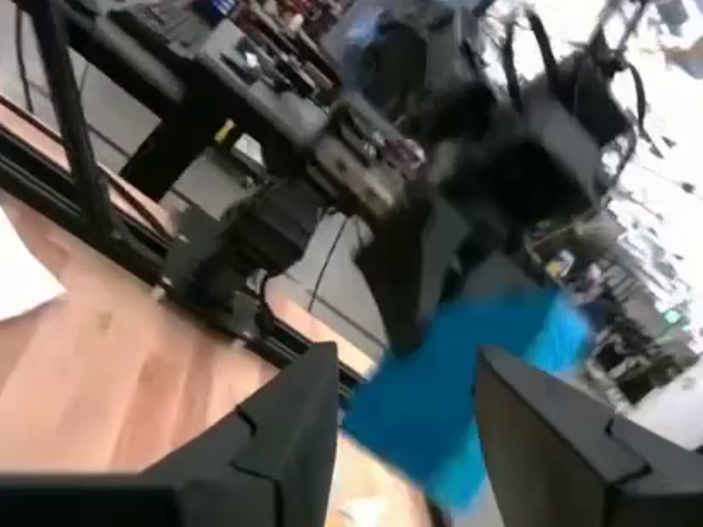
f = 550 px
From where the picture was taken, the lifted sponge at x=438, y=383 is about 0.194 meters away.
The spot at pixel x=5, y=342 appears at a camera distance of 0.419 meters.
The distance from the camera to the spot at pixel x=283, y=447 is 0.065 meters.
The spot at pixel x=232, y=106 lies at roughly 1.009 meters from the camera.
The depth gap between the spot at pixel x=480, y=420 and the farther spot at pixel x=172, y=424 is 0.384 meters.
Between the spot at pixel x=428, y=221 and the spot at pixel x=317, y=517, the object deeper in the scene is the spot at pixel x=428, y=221.
